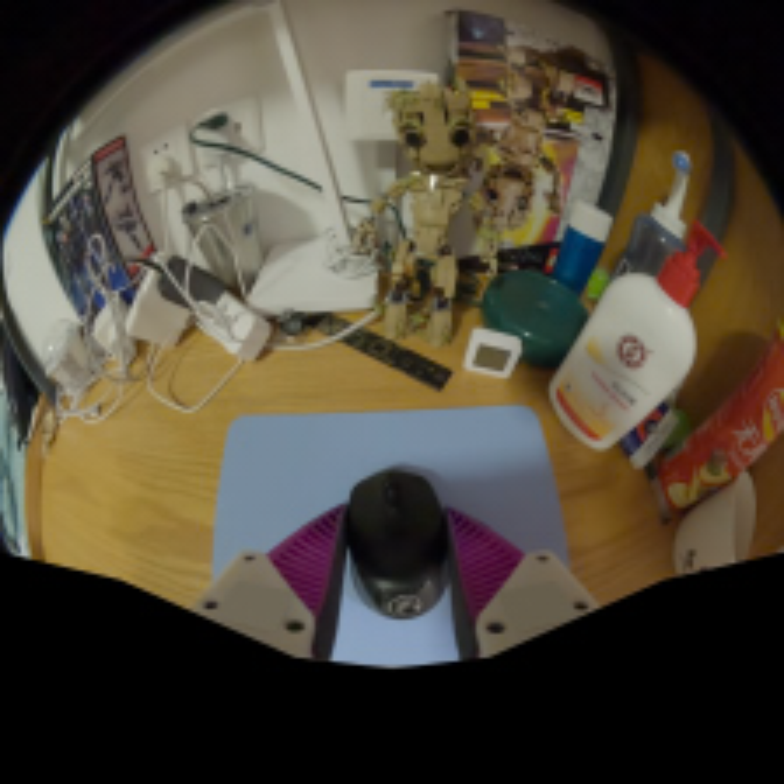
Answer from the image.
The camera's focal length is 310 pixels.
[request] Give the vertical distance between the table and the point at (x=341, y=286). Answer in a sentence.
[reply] Measured up from the table, the point at (x=341, y=286) is at 1.9 centimeters.
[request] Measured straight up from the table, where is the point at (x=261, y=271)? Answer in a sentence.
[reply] Measured up from the table, the point at (x=261, y=271) is at 2.3 centimeters.
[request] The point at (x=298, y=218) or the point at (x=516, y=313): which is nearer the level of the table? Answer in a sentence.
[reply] The one that's lower is the point at (x=516, y=313).
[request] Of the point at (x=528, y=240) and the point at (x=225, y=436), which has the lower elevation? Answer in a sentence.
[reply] The one that's lower is the point at (x=225, y=436).
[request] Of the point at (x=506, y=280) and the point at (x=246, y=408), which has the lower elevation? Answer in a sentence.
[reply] Of the point at (x=506, y=280) and the point at (x=246, y=408), the point at (x=246, y=408) is lower.
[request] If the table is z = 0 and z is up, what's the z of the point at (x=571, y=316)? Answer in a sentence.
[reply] The point at (x=571, y=316) is 3.5 centimeters above the table.
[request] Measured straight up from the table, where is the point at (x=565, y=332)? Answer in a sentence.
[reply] Measured up from the table, the point at (x=565, y=332) is at 3.5 centimeters.
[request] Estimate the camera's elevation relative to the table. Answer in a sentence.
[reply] The lens's height over the table is 21.6 centimeters.
